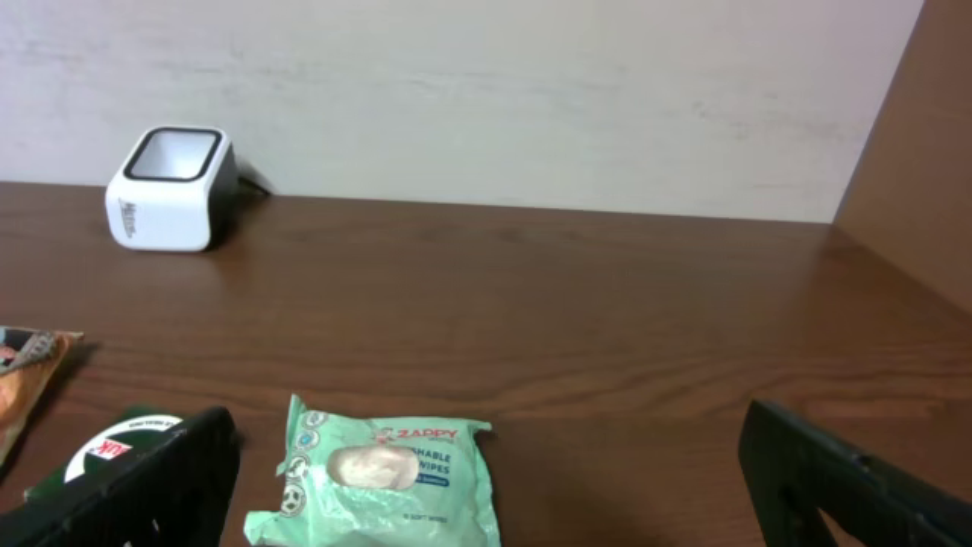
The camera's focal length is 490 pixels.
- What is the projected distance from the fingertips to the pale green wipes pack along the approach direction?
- 9.7 centimetres
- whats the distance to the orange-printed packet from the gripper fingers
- 33.1 centimetres
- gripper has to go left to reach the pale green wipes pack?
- yep
